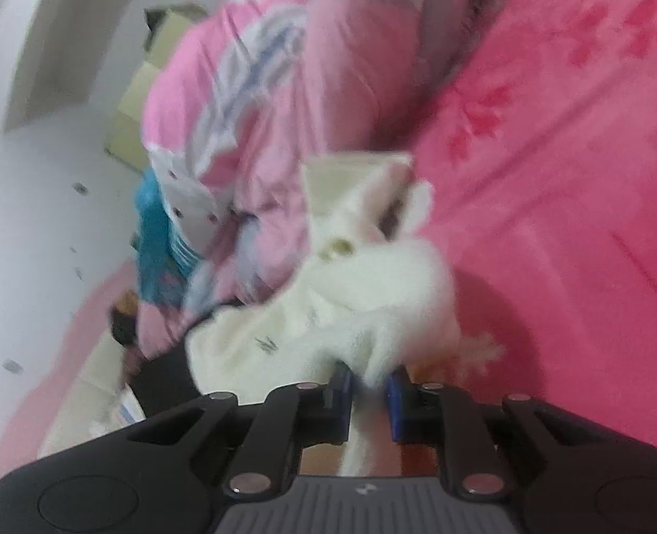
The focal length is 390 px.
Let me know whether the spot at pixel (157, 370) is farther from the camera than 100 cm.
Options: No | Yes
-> No
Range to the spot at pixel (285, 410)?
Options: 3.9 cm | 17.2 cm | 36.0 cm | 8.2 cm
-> 8.2 cm
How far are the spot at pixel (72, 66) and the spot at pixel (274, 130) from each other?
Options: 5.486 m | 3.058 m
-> 3.058 m
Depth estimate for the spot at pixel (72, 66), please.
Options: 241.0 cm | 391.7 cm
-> 241.0 cm
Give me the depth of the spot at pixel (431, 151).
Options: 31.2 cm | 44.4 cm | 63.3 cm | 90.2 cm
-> 44.4 cm
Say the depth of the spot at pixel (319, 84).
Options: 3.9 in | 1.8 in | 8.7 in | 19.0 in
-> 19.0 in
